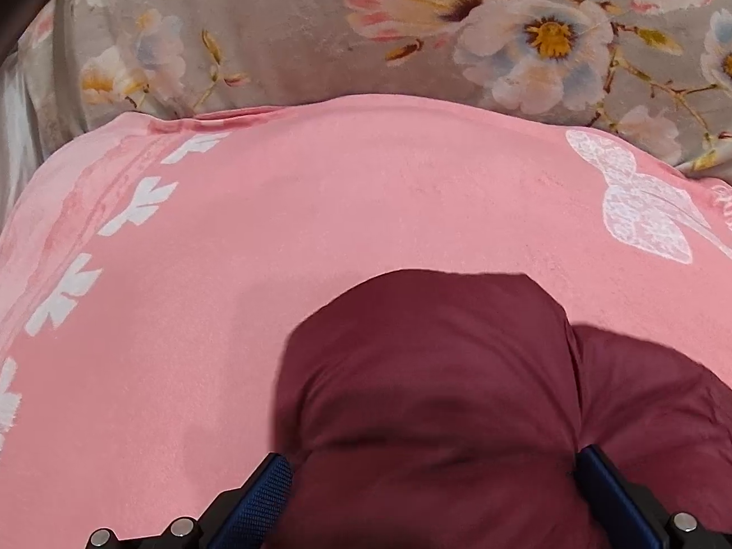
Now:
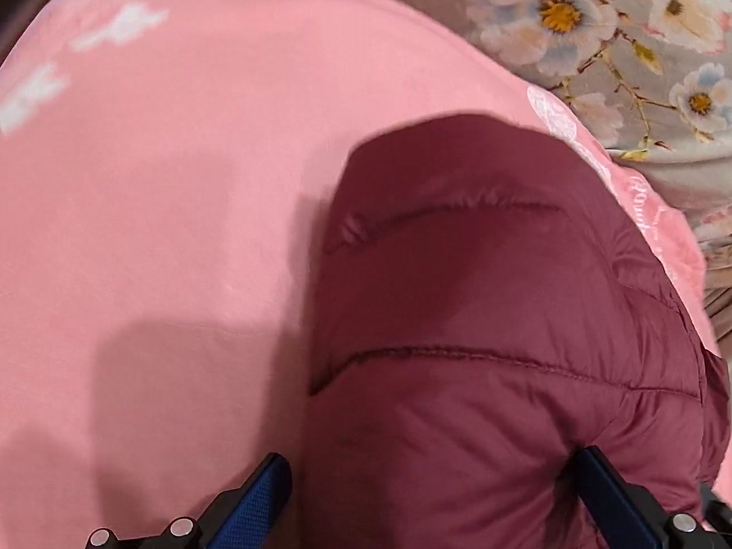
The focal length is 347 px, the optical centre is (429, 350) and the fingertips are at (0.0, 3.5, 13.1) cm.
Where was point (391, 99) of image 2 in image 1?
[398, 213]
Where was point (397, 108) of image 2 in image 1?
[406, 222]
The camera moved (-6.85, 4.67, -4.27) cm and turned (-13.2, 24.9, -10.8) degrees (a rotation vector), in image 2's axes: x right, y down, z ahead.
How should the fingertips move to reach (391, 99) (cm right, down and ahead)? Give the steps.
Match in image 1: (398, 213)
Lens distortion: large, but it mostly cancels out here
Corrected for the turn = (398, 213) rotated by (13.2, -24.9, 10.8) degrees = (257, 58)
Parallax in x = 257 - 391 = -134 px
Pixels from centre = 257 - 429 = -172 px
Depth = (focal length * move right - pixels from centre * move ahead) / parallax = (347 * (-6.85) - (-172) * (-4.27)) / (-134) = (-2376.95 - 734.44) / (-134) = -3111.39 / (-134) = 23.2 cm
Right of the camera ~ -3.1 cm
Down from the camera ~ -20.9 cm
From the fingertips = (right, down, depth) - fingertips = (-3.1, -20.9, 23.2) - (0.0, 3.5, 13.1) = (-3.1, -24.4, 10.1) cm
Is that point where the fingertips would close? no
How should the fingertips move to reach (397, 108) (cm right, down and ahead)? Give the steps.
Match in image 1: (406, 222)
Lens distortion: large, but it mostly cancels out here
Corrected for the turn = (406, 222) rotated by (13.2, -24.9, 10.8) degrees = (267, 76)
Parallax in x = 267 - 397 = -130 px
Pixels from centre = 267 - 429 = -162 px
Depth = (focal length * move right - pixels from centre * move ahead) / parallax = (347 * (-6.85) - (-162) * (-4.27)) / (-130) = (-2376.95 - 691.74) / (-130) = -3068.69 / (-130) = 23.6 cm
Right of the camera ~ -2.6 cm
Down from the camera ~ -20.1 cm
From the fingertips = (right, down, depth) - fingertips = (-2.6, -20.1, 23.6) - (0.0, 3.5, 13.1) = (-2.6, -23.6, 10.5) cm
Is that point where the fingertips would close? no
